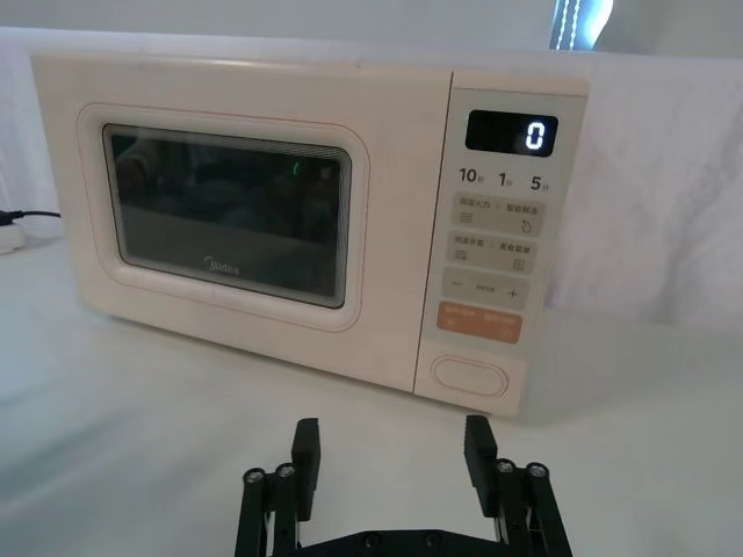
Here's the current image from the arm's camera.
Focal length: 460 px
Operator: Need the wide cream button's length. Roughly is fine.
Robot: about 6 cm
